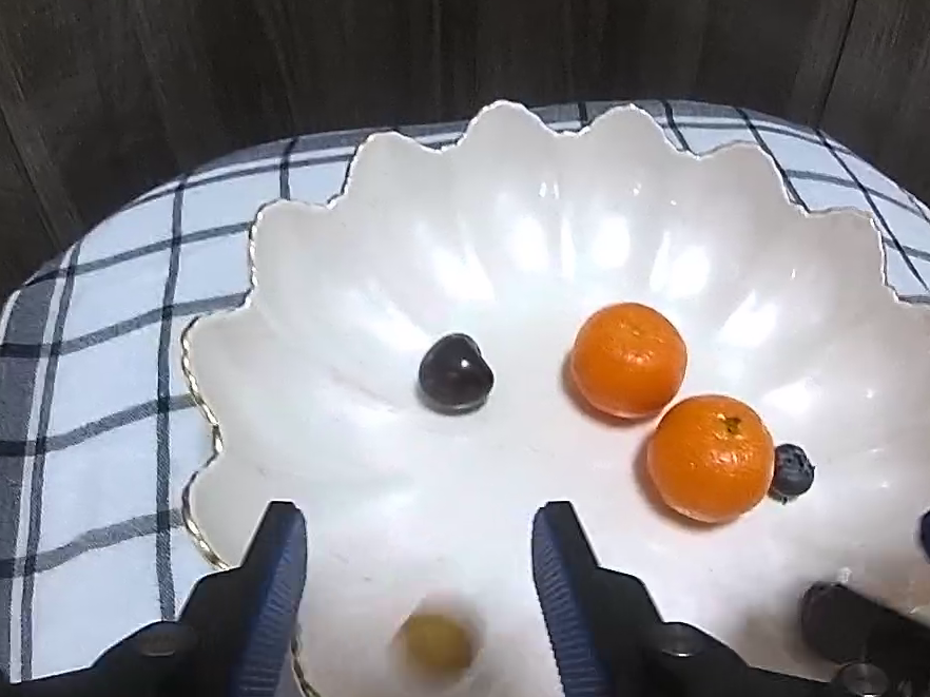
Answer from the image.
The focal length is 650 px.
If the small brown fruit at (440, 644) and the blueberry traded places, would the blueberry end up to the right or left of the small brown fruit at (440, 644)? Return JSON.
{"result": "left"}
If this photo were printed on thin paper and viewed through the back against a light, would the small brown fruit at (440, 644) appear to the left or right of the blueberry? Return JSON.
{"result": "right"}
